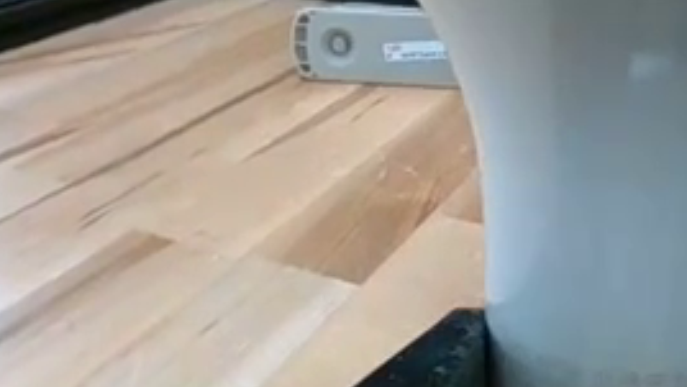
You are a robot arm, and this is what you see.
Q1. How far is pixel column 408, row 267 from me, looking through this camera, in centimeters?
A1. 27.9 centimeters

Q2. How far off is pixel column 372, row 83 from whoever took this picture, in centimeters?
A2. 42.1 centimeters

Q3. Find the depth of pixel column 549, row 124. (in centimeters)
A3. 7.2 centimeters

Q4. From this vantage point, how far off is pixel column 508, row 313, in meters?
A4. 0.090 meters

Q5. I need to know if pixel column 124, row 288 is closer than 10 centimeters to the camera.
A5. No

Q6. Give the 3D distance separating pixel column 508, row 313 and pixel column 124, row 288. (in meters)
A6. 0.202 meters

